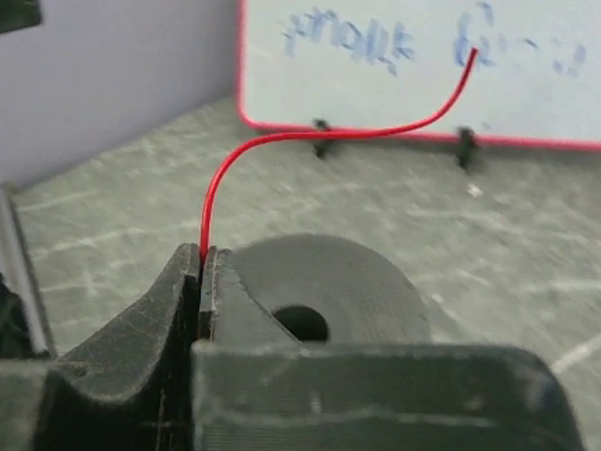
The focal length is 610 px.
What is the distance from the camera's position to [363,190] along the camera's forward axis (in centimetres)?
64.8

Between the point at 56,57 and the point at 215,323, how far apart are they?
670 millimetres

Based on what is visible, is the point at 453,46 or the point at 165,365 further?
the point at 453,46

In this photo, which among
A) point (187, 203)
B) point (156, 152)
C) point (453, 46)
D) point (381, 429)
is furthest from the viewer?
point (156, 152)

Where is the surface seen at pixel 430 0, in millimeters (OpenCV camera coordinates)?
(130, -228, 617)

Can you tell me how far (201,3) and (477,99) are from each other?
34.8 centimetres

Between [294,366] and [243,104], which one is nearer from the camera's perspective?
[294,366]

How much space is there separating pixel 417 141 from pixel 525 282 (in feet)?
0.675

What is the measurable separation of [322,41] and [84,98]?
0.301 m

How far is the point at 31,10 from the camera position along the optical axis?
22.6 centimetres

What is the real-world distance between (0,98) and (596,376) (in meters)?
0.650

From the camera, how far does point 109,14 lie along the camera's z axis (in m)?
0.670

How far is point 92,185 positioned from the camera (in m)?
0.713

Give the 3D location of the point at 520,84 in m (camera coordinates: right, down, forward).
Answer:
(0.211, -0.137, 0.605)

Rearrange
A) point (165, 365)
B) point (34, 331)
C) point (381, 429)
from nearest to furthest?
point (381, 429) → point (165, 365) → point (34, 331)

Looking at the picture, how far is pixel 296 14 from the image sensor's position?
66.4 centimetres

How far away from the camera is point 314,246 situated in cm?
51.6

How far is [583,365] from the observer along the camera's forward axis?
494mm

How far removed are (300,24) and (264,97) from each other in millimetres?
91

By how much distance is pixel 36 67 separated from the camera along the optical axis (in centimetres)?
66.4

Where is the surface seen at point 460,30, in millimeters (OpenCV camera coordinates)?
(158, -195, 613)

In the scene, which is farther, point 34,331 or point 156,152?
point 156,152

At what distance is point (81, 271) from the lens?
62.4 cm
